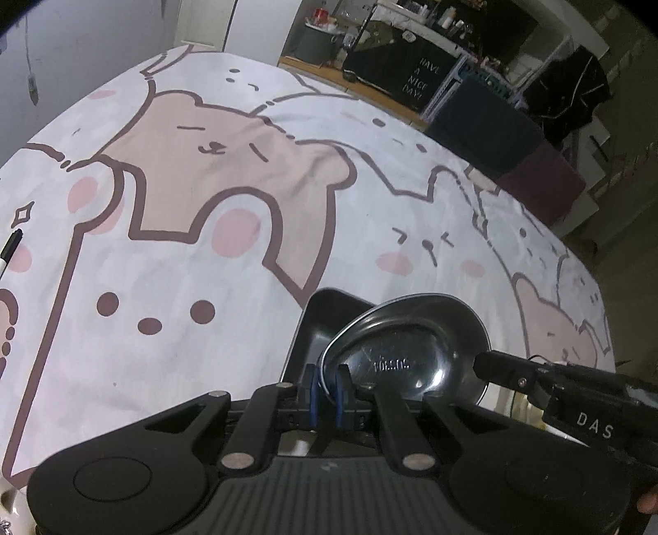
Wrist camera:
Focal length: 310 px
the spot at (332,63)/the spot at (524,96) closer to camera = spot at (524,96)
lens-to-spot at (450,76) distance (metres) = 1.4
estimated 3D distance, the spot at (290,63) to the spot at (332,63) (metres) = 0.3
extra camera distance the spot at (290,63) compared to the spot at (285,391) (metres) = 1.5
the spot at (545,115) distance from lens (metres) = 1.3
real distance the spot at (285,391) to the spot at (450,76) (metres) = 2.1
